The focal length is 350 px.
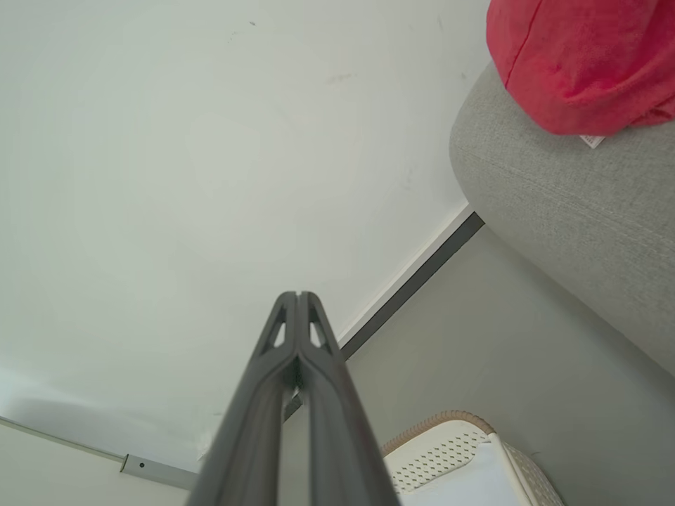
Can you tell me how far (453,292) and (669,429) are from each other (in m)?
0.405

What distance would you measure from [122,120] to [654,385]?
2.803 ft

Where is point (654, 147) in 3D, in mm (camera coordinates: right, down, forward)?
(179, -59, 211)

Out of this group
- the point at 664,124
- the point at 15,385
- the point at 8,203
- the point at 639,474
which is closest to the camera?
the point at 664,124

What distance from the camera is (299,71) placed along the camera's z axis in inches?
23.23

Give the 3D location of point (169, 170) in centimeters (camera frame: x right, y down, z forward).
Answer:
(-31.4, -15.4, 62.7)

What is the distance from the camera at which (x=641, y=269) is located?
0.217m

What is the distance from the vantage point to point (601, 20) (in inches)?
7.45

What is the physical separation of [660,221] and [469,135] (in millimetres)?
221

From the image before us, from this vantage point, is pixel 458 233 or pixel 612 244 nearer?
pixel 612 244

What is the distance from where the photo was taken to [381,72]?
61.2 centimetres

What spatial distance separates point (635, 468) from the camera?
0.387 meters

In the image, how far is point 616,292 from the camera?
0.243 m

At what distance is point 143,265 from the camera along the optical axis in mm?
706

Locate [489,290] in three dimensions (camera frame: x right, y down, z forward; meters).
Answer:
(0.286, 0.072, 0.684)

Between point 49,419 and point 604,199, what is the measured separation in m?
1.308

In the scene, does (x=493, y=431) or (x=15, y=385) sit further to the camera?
(x=15, y=385)

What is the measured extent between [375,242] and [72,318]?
0.724 meters

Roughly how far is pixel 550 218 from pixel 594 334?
1.052ft

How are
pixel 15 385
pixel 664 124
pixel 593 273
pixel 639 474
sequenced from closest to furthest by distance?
pixel 664 124
pixel 593 273
pixel 639 474
pixel 15 385

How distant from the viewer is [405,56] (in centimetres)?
60.8

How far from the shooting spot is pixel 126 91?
0.558m

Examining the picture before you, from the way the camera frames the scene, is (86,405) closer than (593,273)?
No
